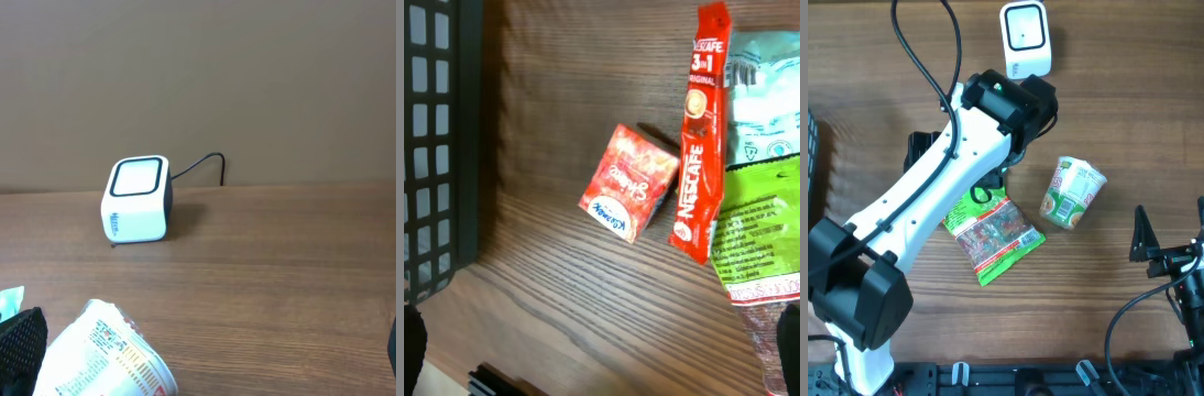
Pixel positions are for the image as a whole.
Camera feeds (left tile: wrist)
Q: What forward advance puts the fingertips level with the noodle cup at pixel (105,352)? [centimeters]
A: 9.5 cm
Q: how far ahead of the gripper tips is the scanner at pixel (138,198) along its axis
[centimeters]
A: 37.0 cm
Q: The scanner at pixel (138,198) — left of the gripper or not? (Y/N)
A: Y
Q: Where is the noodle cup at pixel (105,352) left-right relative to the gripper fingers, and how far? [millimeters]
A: 73 mm to the left
